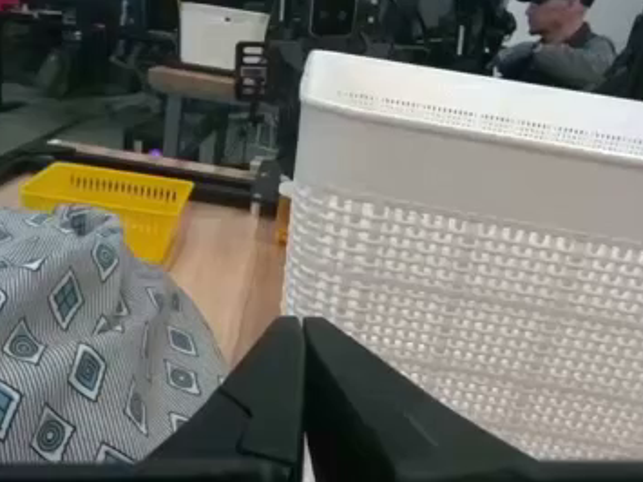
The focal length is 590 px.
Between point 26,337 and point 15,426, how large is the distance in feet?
0.126

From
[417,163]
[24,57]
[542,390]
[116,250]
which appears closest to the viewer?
[417,163]

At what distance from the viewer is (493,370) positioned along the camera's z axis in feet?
0.627

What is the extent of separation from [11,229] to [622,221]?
0.297 m

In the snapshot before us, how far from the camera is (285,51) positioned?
21.06 inches

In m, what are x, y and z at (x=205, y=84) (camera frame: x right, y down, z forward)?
(-0.414, -0.556, 2.047)

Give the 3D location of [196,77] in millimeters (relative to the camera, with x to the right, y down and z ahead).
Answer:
(-450, -587, 2062)

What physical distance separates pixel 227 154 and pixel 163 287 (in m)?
3.117

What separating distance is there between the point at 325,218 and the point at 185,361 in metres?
0.161

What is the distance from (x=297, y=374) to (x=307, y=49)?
1.699ft

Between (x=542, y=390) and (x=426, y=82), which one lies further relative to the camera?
(x=426, y=82)

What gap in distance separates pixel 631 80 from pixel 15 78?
5564mm

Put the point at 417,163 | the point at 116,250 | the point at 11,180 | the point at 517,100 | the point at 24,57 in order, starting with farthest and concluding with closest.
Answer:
the point at 24,57
the point at 11,180
the point at 517,100
the point at 116,250
the point at 417,163

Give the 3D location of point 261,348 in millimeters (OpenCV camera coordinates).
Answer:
(-9, 17, 90)

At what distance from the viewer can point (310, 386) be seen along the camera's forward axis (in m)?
0.089

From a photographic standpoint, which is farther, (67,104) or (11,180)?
(67,104)

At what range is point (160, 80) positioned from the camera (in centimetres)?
205.5

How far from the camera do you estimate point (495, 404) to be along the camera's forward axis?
0.195 meters

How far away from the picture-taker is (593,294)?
18.1 centimetres

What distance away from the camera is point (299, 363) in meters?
0.084

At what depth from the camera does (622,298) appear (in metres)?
0.182

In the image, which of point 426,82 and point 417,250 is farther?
point 426,82

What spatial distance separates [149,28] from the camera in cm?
476.6
